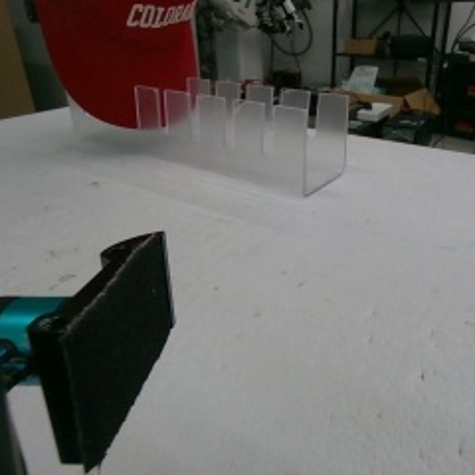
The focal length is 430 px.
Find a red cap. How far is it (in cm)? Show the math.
Pixel: (119, 42)
Edge pixels: (54, 64), (194, 64)
Span in the image = 194 - 54 = 140 px
Actual span ≈ 12.8 cm
Depth = focal length * actual span / span in the image = 430 * 12.8 / 140 = 39.3 cm
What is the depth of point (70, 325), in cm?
6.1
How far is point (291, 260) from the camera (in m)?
0.250
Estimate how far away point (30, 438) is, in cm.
14.4
